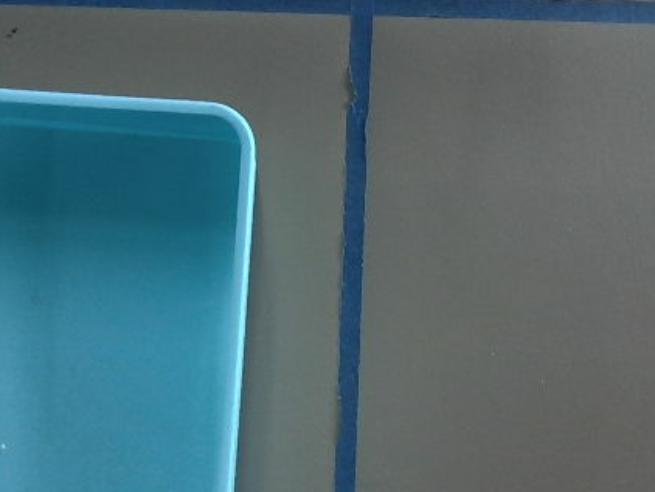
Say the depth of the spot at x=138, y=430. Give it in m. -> about 0.346 meters
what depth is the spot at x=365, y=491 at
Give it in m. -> about 0.351 meters
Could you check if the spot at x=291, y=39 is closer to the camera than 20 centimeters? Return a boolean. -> false
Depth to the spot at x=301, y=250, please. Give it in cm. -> about 33.7 centimeters
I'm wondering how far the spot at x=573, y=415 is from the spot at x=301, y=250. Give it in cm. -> about 15.1 centimeters
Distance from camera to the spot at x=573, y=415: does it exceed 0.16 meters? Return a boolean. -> true
